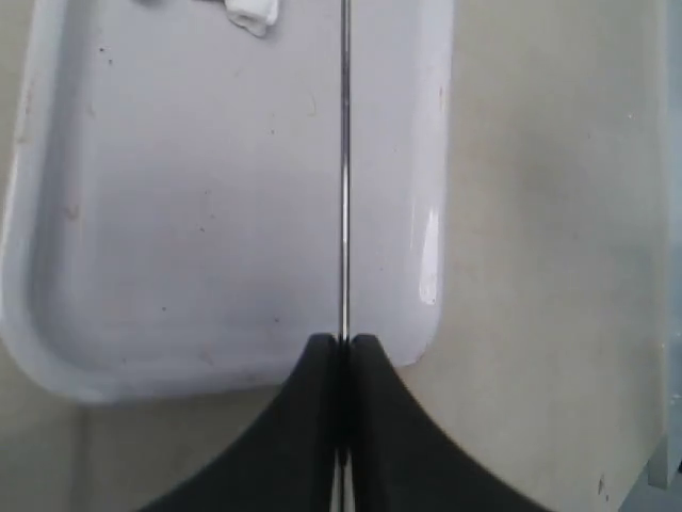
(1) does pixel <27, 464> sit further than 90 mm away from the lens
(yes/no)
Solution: Yes.
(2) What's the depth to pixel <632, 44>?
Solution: Around 635 mm.
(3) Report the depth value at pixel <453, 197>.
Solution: Around 298 mm.
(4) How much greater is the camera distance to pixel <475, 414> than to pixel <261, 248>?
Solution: Around 125 mm.
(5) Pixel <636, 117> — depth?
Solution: Around 650 mm.
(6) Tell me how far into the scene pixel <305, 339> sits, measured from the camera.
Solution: Around 200 mm.
